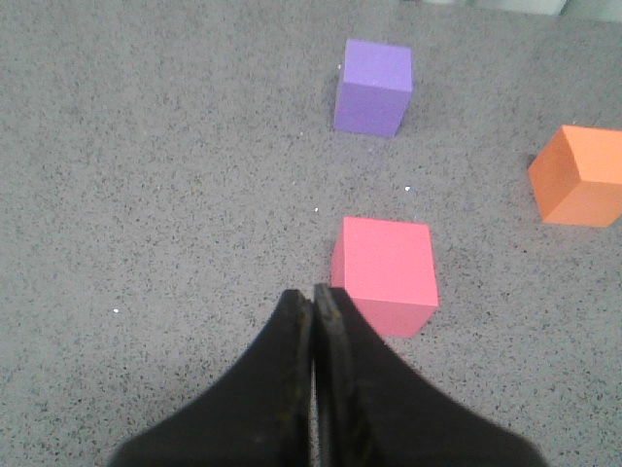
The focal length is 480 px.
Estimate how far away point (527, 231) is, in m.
0.42
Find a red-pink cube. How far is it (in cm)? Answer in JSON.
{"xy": [383, 260], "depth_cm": 31.3}
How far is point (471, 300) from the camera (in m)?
0.37
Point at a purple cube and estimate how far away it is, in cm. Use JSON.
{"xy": [374, 91], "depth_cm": 41.5}
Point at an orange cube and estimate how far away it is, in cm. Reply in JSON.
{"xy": [575, 174], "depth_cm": 38.2}
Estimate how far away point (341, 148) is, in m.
0.45
